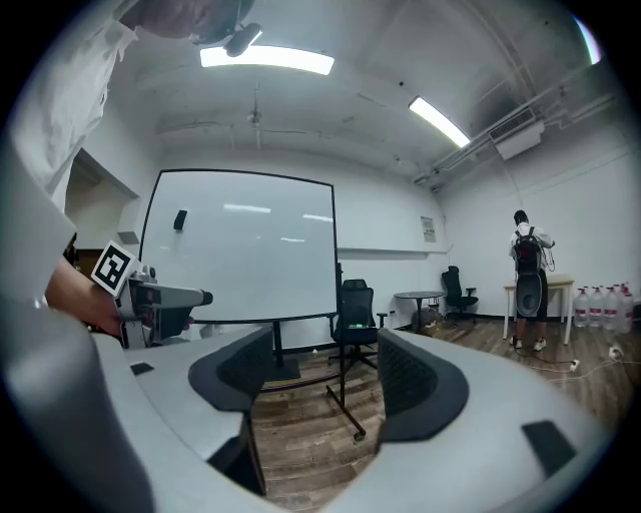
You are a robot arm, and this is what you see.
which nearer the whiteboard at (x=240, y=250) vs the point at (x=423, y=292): The whiteboard at (x=240, y=250)
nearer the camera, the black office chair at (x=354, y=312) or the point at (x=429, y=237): The black office chair at (x=354, y=312)
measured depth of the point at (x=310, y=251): 3.1ft
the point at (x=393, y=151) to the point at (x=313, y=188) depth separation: 4.2ft
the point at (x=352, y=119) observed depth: 6.1ft
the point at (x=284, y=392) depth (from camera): 3.7ft
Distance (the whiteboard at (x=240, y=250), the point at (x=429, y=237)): 11.5ft
